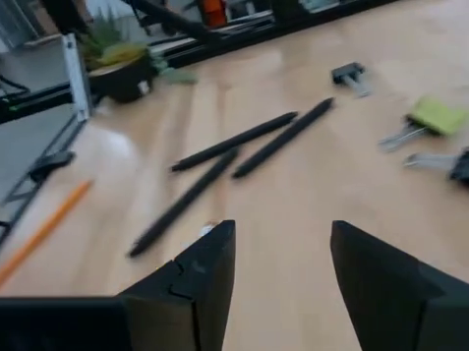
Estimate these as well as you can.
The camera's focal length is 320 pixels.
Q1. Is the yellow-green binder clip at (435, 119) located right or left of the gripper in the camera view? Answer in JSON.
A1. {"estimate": "right"}

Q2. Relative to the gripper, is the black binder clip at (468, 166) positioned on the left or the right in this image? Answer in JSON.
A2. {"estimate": "right"}

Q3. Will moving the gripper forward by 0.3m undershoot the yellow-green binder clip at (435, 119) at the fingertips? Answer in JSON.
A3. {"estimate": false}

